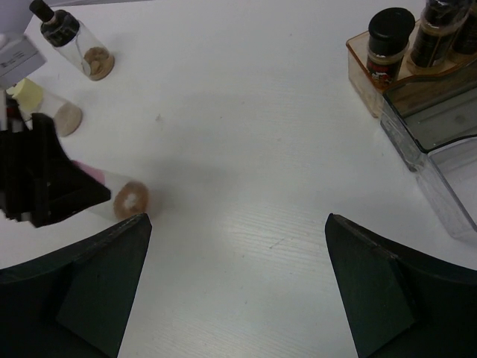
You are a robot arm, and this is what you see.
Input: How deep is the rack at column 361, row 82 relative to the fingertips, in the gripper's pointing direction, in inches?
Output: 9.0 inches
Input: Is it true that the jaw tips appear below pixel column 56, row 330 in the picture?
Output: no
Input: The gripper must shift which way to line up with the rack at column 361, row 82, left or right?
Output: right
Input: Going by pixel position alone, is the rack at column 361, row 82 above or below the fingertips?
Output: above
